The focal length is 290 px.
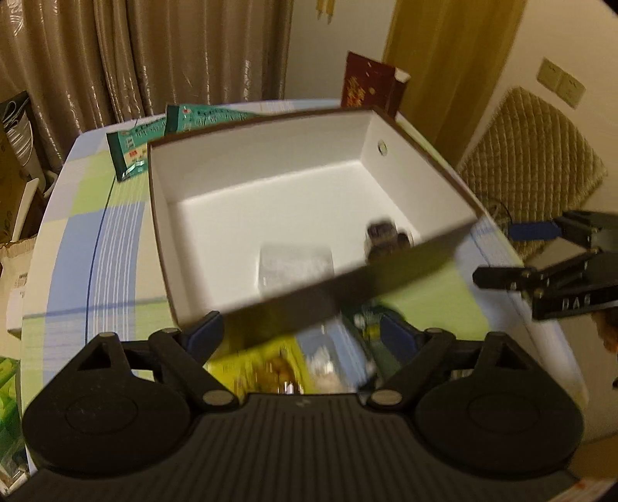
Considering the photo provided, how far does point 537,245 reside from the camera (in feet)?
2.21

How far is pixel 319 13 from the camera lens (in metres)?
0.82

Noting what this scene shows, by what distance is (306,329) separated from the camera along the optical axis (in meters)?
0.31

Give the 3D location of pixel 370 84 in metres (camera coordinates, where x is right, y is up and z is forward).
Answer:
(0.129, 0.305, 0.480)

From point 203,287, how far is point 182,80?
1.35m

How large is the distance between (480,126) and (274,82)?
1.05 meters

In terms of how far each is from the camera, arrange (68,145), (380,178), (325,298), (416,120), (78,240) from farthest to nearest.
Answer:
(68,145) → (416,120) → (380,178) → (78,240) → (325,298)

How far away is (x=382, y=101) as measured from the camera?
0.49 meters

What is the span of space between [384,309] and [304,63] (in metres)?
1.13

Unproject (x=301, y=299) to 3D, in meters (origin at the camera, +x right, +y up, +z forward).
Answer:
(-0.002, -0.045, 0.228)

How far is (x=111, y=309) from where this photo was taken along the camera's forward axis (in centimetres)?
28.9

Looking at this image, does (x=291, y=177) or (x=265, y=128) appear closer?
(x=265, y=128)

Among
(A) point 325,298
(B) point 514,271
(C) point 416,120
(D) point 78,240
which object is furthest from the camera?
(C) point 416,120

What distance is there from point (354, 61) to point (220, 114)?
0.28 meters

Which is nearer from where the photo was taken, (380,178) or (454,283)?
(454,283)

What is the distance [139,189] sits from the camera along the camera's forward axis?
0.41 meters

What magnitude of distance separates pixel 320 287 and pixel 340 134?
300mm

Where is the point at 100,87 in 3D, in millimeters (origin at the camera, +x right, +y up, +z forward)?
(-996, 763, 978)

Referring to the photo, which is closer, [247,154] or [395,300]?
[395,300]

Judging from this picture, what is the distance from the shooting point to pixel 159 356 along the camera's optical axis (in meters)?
0.08

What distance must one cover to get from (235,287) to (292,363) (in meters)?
0.12

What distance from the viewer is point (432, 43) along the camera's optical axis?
0.58 metres

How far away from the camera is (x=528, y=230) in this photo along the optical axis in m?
0.22
